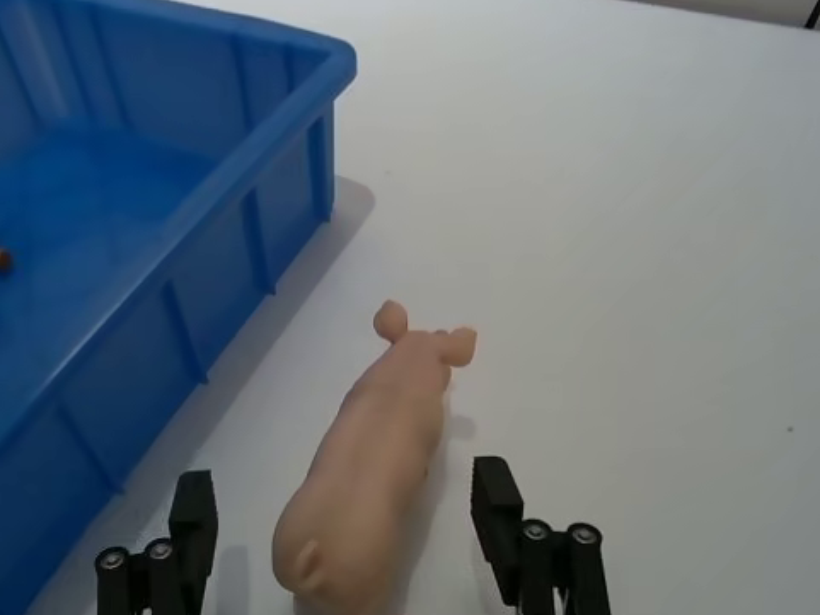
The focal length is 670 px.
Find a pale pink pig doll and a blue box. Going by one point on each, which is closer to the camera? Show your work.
Pale pink pig doll: pixel (370, 467), depth: about 16.4 cm
Blue box: pixel (176, 26), depth: about 27.3 cm
Compare the depths: 16.4 < 27.3
Closer: pale pink pig doll
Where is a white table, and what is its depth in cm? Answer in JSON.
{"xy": [635, 162], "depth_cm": 31.0}
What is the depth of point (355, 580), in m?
0.153
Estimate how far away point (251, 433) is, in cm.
22.7
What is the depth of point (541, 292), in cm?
26.2
